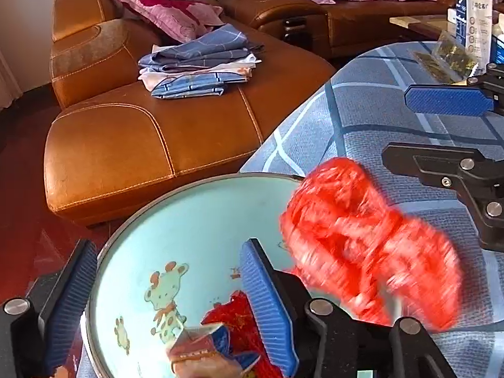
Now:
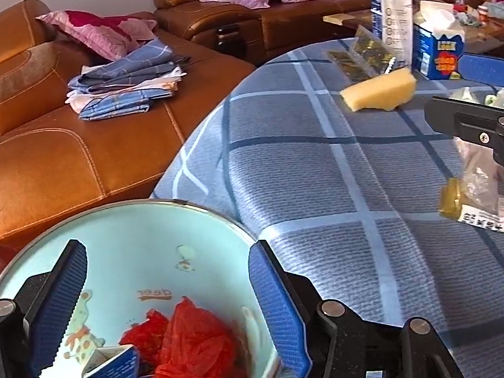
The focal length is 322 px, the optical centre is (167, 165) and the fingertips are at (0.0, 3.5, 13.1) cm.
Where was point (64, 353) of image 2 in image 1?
[150, 329]
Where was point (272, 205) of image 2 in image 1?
[391, 187]
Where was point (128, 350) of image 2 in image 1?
[219, 328]
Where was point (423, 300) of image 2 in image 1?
out of view
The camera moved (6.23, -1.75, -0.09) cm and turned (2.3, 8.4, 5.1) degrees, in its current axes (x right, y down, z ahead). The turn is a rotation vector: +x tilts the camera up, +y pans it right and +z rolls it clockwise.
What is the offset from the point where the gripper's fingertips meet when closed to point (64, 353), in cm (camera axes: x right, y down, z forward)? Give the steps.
Match in image 1: (150, 329)
Lens distortion: too large to triangulate
Estimated depth ≈ 27.1 cm
Right of the camera ≈ -10.3 cm
Down from the camera ≈ 18.8 cm
From the fingertips = (right, down, depth) − fingertips = (-10.3, 18.8, 27.1) − (0.0, 3.5, 13.1) = (-10.3, 15.3, 14.0) cm
Is that point where the fingertips would close? no
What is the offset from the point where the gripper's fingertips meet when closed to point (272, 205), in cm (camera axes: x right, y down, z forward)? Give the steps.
Match in image 1: (391, 187)
Lens distortion: too large to triangulate
Estimated depth ≈ 21.6 cm
Right of the camera ≈ 7.4 cm
Down from the camera ≈ 2.8 cm
From the fingertips = (right, down, depth) − fingertips = (7.4, 2.8, 21.6) − (0.0, 3.5, 13.1) = (7.4, -0.7, 8.5) cm
Is that point where the fingertips would close? no
